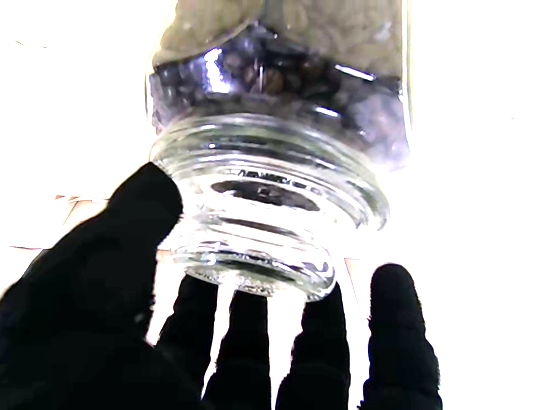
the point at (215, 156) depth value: 92 mm
